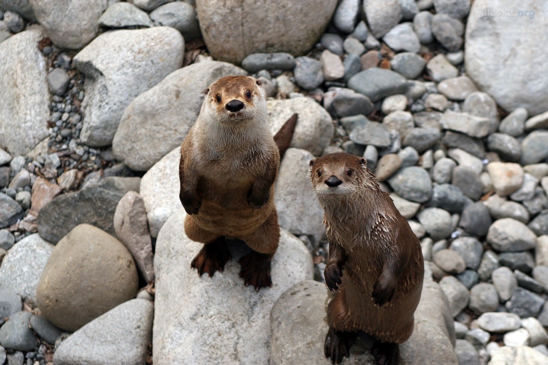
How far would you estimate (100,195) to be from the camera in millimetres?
4531

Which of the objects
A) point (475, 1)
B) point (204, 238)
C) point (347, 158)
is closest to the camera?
point (347, 158)

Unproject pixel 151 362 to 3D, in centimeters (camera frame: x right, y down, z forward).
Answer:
(-90, 132, 383)

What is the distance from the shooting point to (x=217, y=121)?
2920 millimetres

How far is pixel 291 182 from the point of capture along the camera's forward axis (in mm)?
4418

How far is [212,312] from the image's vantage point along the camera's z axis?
11.9ft

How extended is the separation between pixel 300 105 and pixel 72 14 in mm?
2609

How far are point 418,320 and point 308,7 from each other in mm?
3235

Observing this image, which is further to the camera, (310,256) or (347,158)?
(310,256)

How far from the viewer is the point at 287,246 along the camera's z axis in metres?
4.04

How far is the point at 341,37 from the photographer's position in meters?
5.48

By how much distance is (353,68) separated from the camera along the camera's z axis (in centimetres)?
522

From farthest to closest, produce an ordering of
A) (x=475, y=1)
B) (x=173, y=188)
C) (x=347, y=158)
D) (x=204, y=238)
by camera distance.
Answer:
(x=475, y=1), (x=173, y=188), (x=204, y=238), (x=347, y=158)

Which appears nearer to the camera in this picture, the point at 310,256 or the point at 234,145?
the point at 234,145

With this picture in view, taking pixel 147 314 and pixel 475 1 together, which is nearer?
pixel 147 314

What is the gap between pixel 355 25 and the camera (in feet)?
18.0

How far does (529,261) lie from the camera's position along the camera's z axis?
454cm

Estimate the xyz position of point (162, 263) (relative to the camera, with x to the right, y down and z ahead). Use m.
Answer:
(-0.86, 0.63, 4.02)

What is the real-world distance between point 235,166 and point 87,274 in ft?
5.50

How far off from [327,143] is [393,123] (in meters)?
0.71

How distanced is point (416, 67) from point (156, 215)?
118 inches

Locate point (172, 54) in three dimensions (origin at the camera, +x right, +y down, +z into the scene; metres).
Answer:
(-1.01, -1.27, 5.18)

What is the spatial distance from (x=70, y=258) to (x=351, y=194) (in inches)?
99.1
